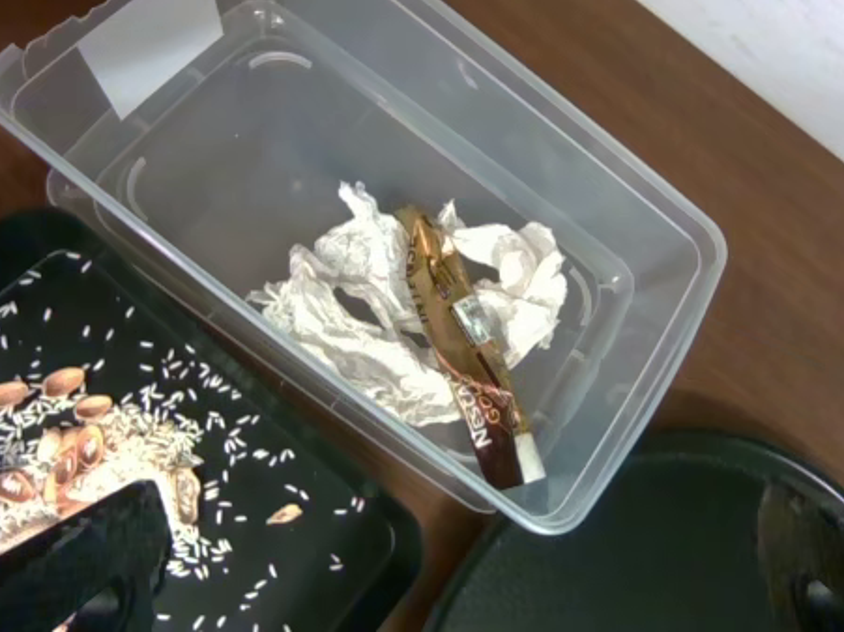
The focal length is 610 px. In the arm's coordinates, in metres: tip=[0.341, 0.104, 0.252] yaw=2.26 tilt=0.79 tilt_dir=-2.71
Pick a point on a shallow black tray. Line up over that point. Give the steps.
Shallow black tray: at (81, 298)
Going straight down, the gripper lands at: (349, 492)
Offset right in the image ≈ -0.151 m
Offset up in the image ≈ 0.100 m
Image right, in the arm's axes = (cos(yaw), sin(yaw)) = (cos(2.26), sin(2.26)) = (-0.636, 0.772)
Image up, in the arm's axes = (-sin(yaw), cos(yaw)) = (-0.772, -0.636)
Move = offset right × image right + offset up × image up = -0.151 × (-0.636, 0.772) + 0.100 × (-0.772, -0.636) = (0.019, -0.180) m
Target = tip + move = (0.341, 0.104) + (0.019, -0.180) = (0.360, -0.076) m
Distance to move = √(0.019² + (-0.180)²) = 0.181 m
Already lined up (within 0.02 m)? 0.181 ≥ 0.02, so no
